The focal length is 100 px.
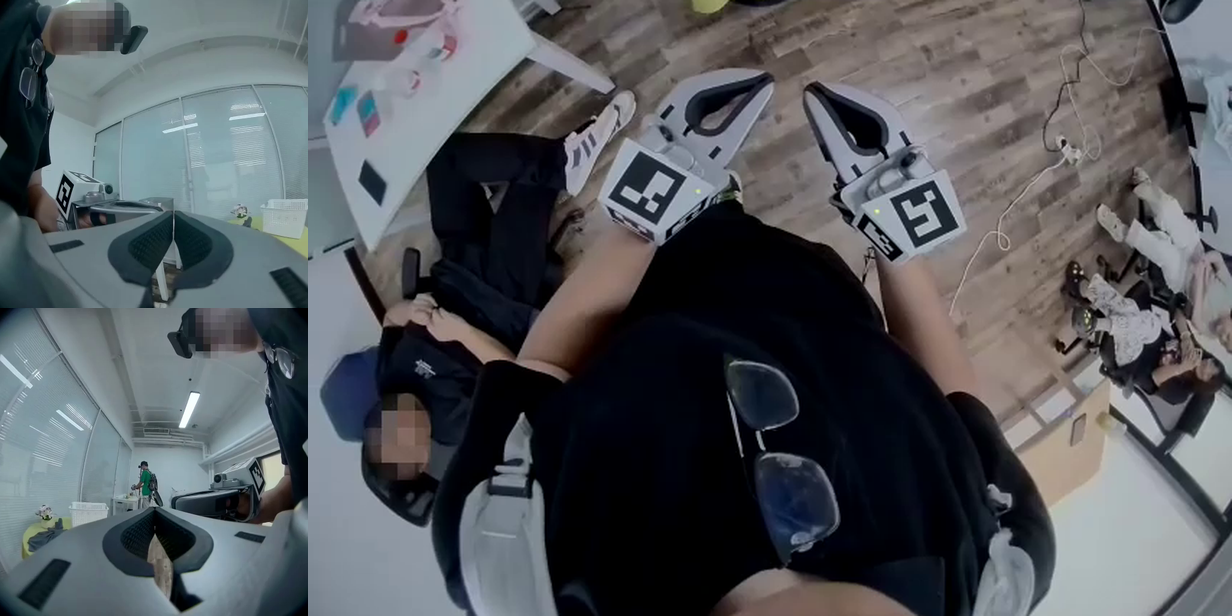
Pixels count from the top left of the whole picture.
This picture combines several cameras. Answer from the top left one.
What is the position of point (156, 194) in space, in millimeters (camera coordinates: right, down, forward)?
(21, 529, 1273)

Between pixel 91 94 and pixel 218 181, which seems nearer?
pixel 218 181

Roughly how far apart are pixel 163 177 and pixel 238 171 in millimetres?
906

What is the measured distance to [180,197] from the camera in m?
1.106

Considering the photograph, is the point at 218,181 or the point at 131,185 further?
the point at 131,185

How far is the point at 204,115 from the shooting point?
1.173 metres

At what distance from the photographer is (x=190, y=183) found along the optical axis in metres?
1.080

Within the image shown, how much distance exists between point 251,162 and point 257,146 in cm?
21.2

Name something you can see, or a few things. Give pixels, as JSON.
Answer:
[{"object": "white slatted basket", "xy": [286, 217]}]

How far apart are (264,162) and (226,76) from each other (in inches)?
52.33

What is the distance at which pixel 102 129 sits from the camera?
2.236 meters

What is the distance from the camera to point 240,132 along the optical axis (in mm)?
909

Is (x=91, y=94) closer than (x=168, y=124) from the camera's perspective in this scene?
No

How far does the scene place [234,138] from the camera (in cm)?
93.5

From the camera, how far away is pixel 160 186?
4.157 ft

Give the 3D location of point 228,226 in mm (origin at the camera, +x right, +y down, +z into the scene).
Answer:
(65, 66, 64)

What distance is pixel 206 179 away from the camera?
101.1cm

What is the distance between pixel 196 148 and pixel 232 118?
0.599 meters
